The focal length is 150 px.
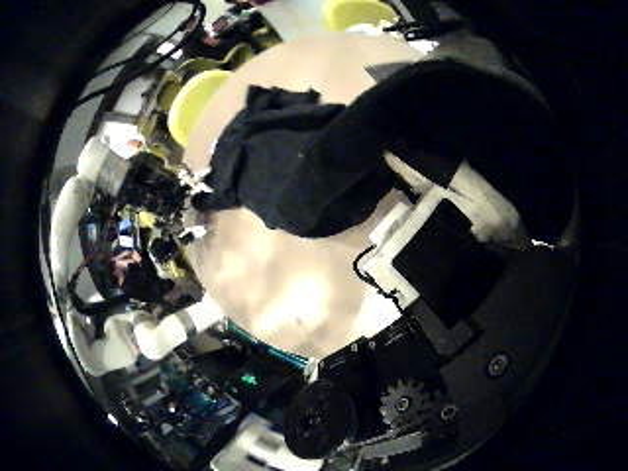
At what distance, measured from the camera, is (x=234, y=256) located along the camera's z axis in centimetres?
32.7

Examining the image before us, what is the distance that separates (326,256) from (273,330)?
0.23 m

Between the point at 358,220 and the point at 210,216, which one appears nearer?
the point at 358,220

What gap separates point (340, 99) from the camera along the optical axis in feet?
0.72

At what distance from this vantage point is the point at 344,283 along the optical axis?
241 millimetres

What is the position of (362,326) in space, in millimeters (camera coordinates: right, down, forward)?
(96, 174, 233)

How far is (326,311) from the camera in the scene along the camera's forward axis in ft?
0.84

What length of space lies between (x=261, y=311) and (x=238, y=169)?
31.8cm

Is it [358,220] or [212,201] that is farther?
[212,201]

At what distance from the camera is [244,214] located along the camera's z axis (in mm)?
309

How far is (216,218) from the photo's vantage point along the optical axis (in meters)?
0.34

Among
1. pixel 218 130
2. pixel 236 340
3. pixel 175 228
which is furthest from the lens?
pixel 236 340

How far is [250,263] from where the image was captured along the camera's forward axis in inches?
12.24

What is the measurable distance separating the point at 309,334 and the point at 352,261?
0.605ft

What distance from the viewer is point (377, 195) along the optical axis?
0.20 metres

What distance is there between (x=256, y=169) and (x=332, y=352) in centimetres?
40.5

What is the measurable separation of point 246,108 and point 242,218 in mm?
263

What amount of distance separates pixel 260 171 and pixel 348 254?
0.22 m

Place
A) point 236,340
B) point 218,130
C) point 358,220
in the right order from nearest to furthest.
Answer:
point 358,220, point 218,130, point 236,340

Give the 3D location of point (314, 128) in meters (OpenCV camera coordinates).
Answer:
(0.010, -0.174, 0.218)

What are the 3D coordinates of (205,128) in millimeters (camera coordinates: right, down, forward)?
(-343, -340, 357)

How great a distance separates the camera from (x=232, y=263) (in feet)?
1.09
